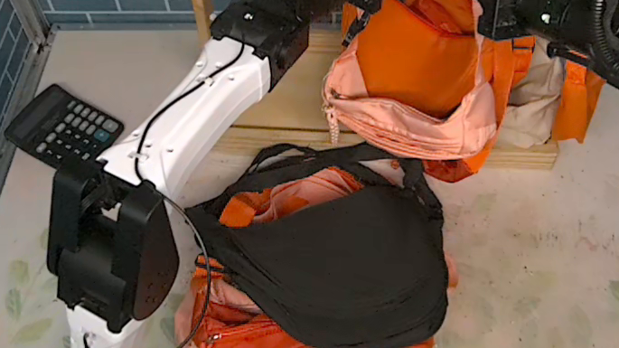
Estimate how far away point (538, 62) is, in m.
0.939
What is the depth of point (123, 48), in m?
1.241
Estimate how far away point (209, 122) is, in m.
0.581
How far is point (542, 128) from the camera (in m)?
0.953
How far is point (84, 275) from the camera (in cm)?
54.3
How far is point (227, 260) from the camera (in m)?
0.778
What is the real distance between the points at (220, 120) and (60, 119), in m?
0.582
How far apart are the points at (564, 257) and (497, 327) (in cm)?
15.3
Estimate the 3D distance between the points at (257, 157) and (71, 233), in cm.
49.6
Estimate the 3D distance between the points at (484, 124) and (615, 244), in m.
0.341
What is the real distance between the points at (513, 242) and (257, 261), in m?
0.405
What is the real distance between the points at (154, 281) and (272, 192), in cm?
40.4
